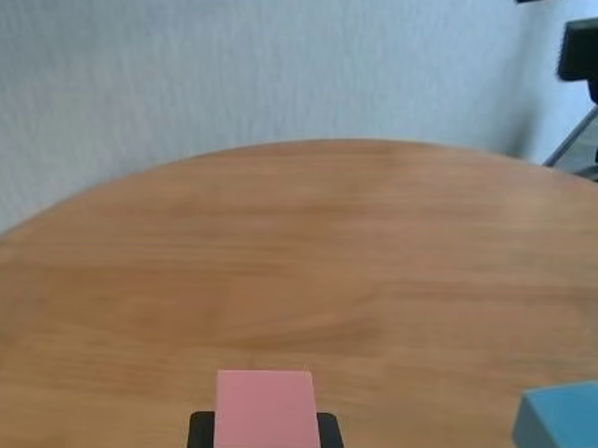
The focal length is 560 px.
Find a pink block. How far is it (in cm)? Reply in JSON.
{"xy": [267, 433], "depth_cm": 15.5}
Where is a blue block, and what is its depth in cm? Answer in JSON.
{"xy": [578, 441], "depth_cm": 19.8}
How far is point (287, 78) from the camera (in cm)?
73.0
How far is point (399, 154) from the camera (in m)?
0.52
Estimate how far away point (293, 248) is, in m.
0.42
